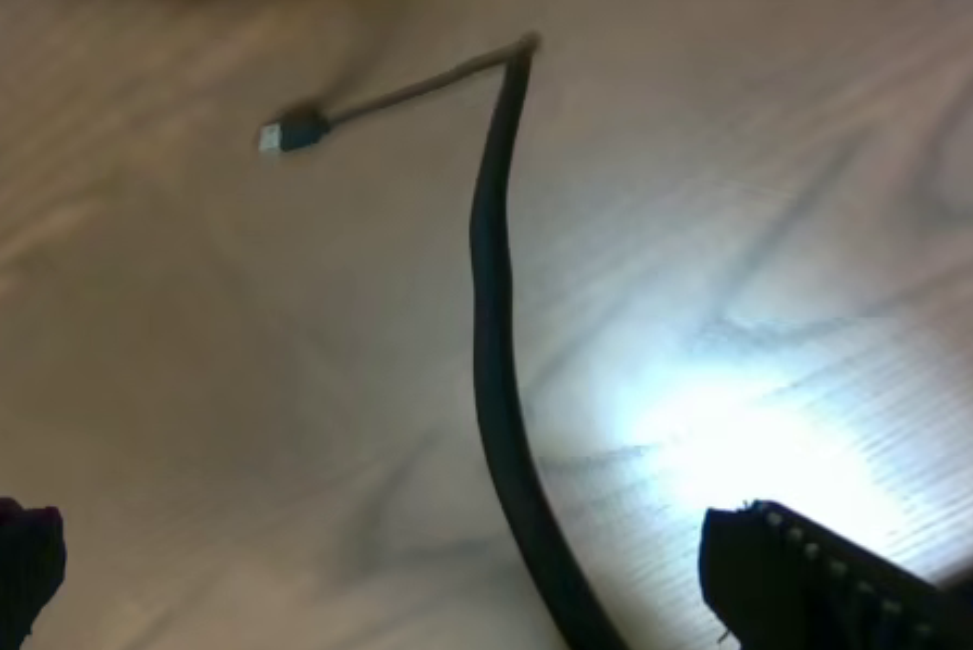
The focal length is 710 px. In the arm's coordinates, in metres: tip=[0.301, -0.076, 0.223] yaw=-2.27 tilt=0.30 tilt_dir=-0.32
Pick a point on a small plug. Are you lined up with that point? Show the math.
Small plug: at (296, 131)
Going straight down, the gripper lands at: (441, 278)
Gap right in the image ≈ -0.066 m
Gap up in the image ≈ 0.065 m
Image right, in the arm's axes = (cos(yaw), sin(yaw)) = (cos(-2.27), sin(-2.27)) = (-0.644, -0.765)
Image up, in the arm's axes = (-sin(yaw), cos(yaw)) = (0.765, -0.644)
Move = gap right * image right + gap up * image up = -0.066 * (-0.644, -0.765) + 0.065 * (0.765, -0.644) = (0.092, 0.009) m
New position = tip + move = (0.301, -0.076) + (0.092, 0.009) = (0.393, -0.067) m
Distance to move = sqrt(0.092^2 + 0.009^2) = 0.092 m
Lined up (within 0.02 m)? 0.092 >= 0.02, so no
